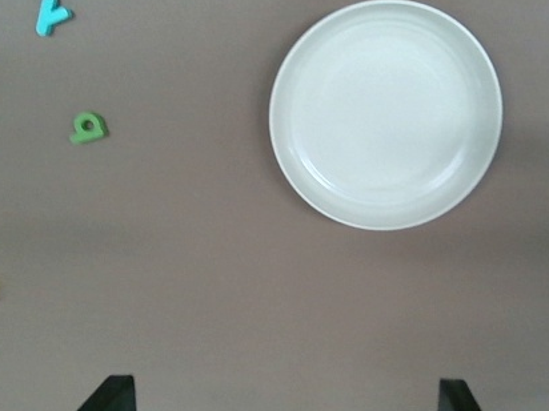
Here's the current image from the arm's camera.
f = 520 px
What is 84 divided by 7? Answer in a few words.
It's 12
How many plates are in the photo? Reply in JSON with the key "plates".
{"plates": 1}
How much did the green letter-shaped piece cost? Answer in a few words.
Can't tell from the photo
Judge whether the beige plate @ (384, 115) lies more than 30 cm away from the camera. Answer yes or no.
Yes.
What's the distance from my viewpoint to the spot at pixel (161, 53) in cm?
About 45.9 cm.
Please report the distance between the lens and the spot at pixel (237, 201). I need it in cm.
About 49.7 cm.
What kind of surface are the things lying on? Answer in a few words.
A plain, flat greyish-brown surface
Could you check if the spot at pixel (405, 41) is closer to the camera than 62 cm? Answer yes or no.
Yes.
